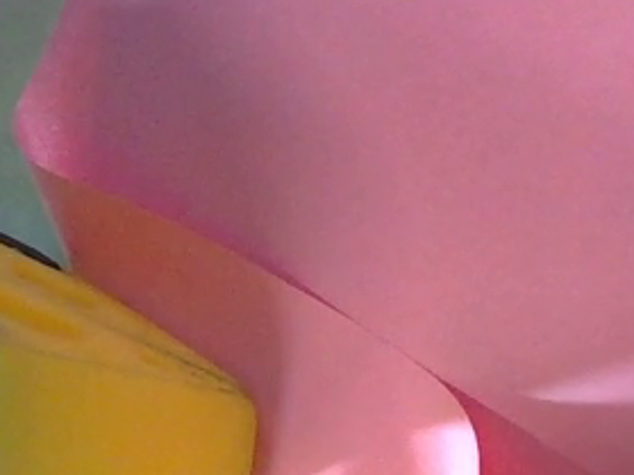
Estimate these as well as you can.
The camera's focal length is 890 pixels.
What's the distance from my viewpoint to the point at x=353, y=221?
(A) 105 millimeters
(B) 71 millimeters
A
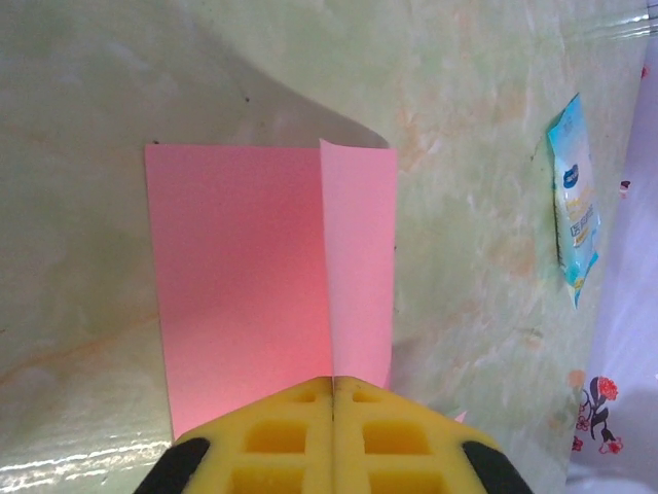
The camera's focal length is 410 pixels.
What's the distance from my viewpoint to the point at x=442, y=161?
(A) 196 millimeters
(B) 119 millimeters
A
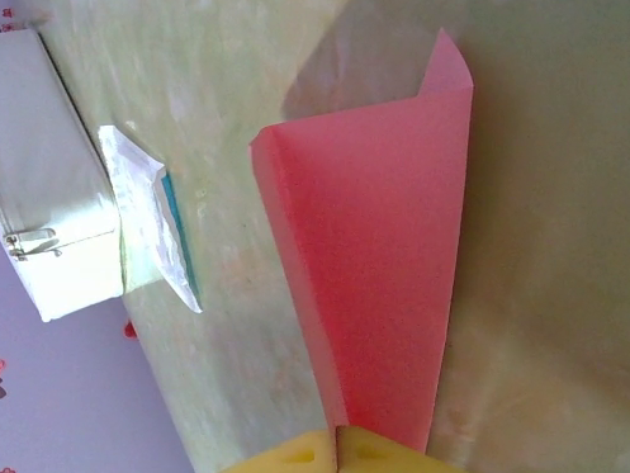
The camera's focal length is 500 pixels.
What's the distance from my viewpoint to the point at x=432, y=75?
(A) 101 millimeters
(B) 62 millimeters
A
